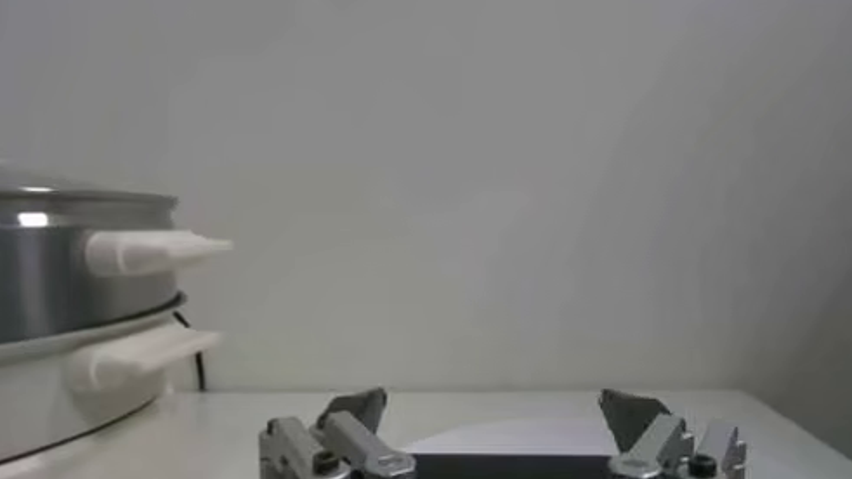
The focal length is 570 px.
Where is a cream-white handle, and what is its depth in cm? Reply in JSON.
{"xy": [111, 361], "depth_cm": 29.0}
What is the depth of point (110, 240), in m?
0.30
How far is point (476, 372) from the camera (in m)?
0.68
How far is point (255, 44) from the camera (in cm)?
63.3
